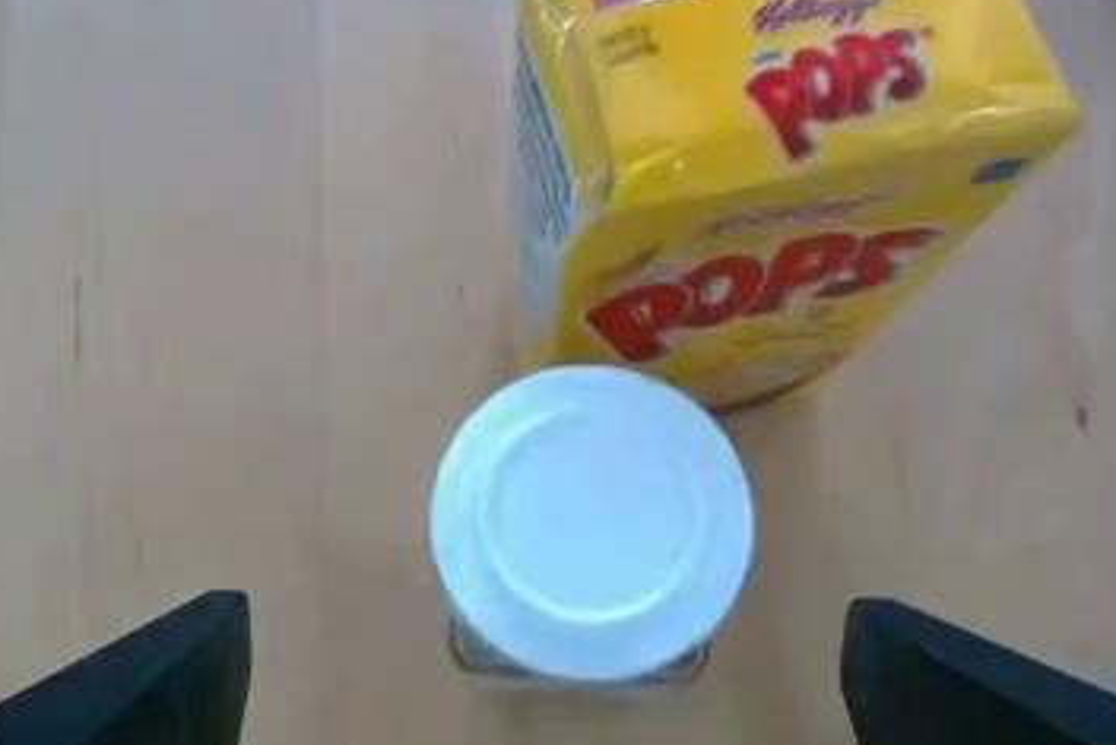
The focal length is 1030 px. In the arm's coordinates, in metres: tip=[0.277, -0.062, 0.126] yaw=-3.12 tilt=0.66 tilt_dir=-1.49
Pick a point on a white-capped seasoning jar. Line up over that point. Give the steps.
White-capped seasoning jar: pixel (594, 518)
Going straight down, the gripper lands at: (534, 669)
Error right in the image ≈ 0.009 m
Error up in the image ≈ 0.021 m
Image right, in the arm's axes = (cos(yaw), sin(yaw)) = (cos(-3.12), sin(-3.12)) = (-1.000, -0.022)
Image up, in the arm's axes = (-sin(yaw), cos(yaw)) = (0.022, -1.000)
Move = error right × image right + error up × image up = 0.009 × (-1.000, -0.022) + 0.021 × (0.022, -1.000) = (-0.009, -0.021) m
Goal = tip + move = (0.277, -0.062) + (-0.009, -0.021) = (0.268, -0.083) m
Length of the move = √((-0.009)² + (-0.021)²) = 0.023 m
Lined up to begin with (within 0.02 m)? 0.023 ≥ 0.02, so no
